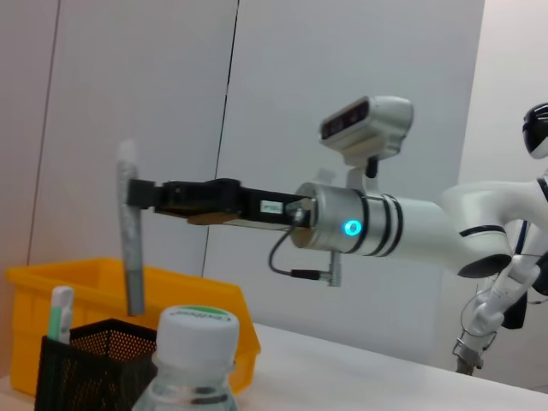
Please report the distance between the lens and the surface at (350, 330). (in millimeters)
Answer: 842 mm.
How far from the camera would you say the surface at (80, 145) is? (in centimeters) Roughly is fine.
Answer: Roughly 60 cm from the viewpoint.
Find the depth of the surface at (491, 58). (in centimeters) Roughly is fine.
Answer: Estimated at 236 cm.
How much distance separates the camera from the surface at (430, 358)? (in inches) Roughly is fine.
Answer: The camera is 32 in from the surface at (430, 358).
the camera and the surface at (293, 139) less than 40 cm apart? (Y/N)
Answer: N
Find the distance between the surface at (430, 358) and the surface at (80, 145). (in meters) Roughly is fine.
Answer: roughly 0.59 m
